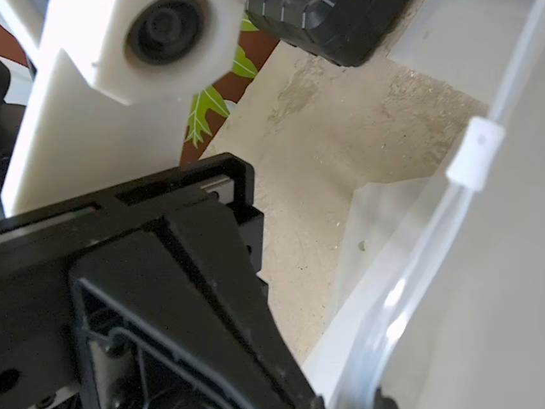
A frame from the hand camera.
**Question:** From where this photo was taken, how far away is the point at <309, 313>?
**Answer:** around 35.9 cm

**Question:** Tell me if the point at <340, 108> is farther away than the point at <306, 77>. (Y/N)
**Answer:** N

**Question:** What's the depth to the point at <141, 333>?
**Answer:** around 11.9 cm

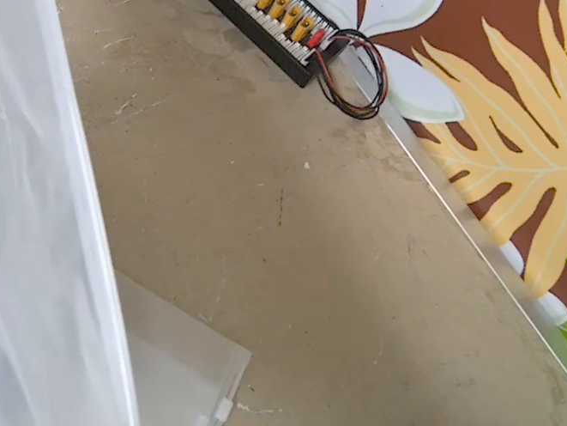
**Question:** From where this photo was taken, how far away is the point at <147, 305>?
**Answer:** around 36.9 cm

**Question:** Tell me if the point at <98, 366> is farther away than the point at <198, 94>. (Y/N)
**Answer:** N

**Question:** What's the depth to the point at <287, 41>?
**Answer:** around 50.9 cm

